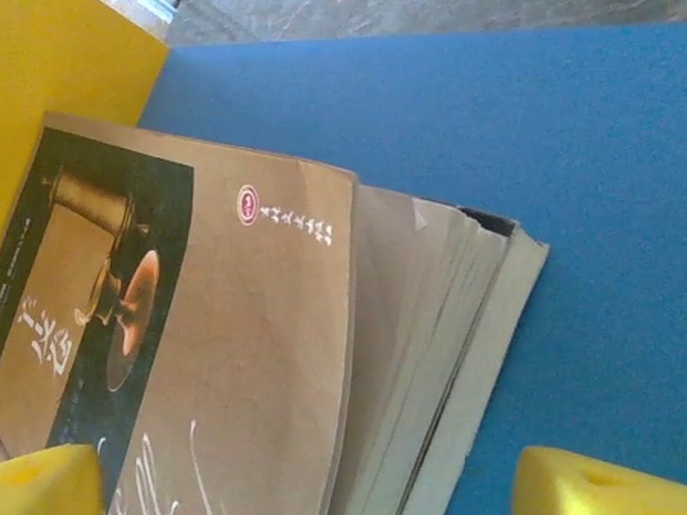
[INFO] straight-line distance the surface at <294, 280> to the surface at <472, 245>: 3 cm
[INFO] sensor-to-surface at <355, 462> distance: 10 cm
[INFO] range to the surface at <57, 485>: 8 cm
